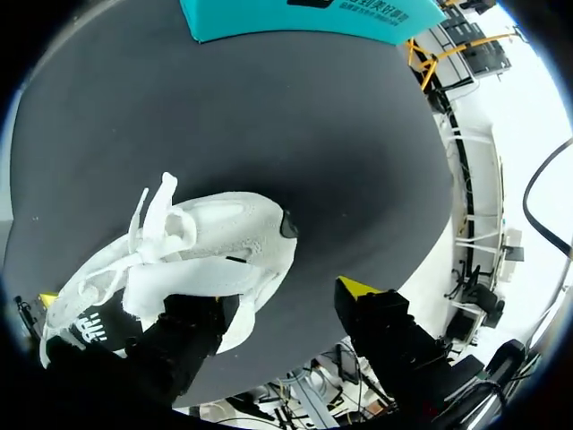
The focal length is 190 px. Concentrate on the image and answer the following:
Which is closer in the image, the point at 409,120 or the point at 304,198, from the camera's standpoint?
the point at 304,198

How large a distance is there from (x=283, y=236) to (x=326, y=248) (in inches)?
3.39

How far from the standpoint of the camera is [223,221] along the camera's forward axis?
0.105 metres

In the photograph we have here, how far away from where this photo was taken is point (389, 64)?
0.225m

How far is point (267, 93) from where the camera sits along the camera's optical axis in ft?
0.531

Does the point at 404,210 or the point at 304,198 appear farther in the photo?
the point at 404,210

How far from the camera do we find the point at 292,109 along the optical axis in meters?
0.171

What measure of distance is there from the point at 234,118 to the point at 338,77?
0.145 m

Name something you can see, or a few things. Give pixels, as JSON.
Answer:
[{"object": "shoe", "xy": [210, 243]}]

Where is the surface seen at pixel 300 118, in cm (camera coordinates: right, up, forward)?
(1.2, 9.3, 17.5)

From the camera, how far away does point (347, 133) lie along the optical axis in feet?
0.640

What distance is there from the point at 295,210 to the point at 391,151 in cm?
16.1

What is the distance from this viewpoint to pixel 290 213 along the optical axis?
17.7cm

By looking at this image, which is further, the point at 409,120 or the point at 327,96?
the point at 409,120

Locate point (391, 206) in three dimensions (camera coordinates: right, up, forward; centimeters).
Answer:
(13.7, 0.6, 22.5)

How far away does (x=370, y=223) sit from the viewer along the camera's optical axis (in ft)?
0.697

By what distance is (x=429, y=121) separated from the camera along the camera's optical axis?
10.44 inches

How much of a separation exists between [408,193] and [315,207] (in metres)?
0.162
